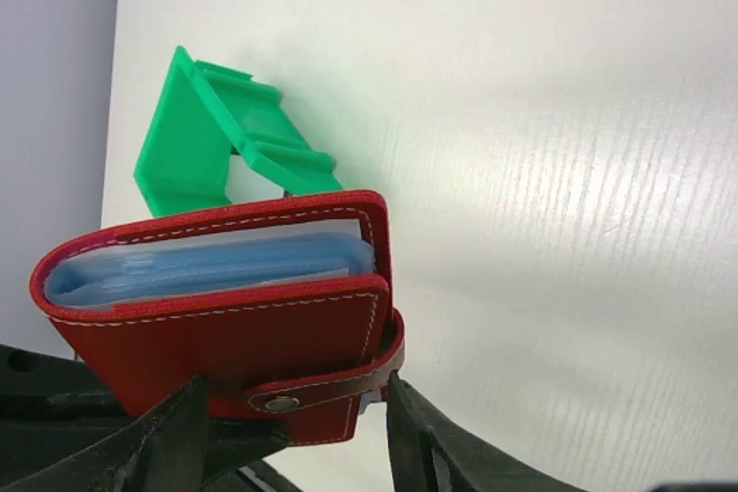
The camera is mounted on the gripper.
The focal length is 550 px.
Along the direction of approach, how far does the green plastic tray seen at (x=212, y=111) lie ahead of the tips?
Roughly 26.3 cm.
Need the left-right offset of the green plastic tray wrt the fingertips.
Left 6.3 cm.
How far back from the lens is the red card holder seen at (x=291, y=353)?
Roughly 13.7 cm.
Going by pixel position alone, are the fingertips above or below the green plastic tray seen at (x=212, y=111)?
Below.
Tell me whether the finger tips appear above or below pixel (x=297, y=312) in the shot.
Below.
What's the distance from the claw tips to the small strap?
Roughly 0.4 cm.
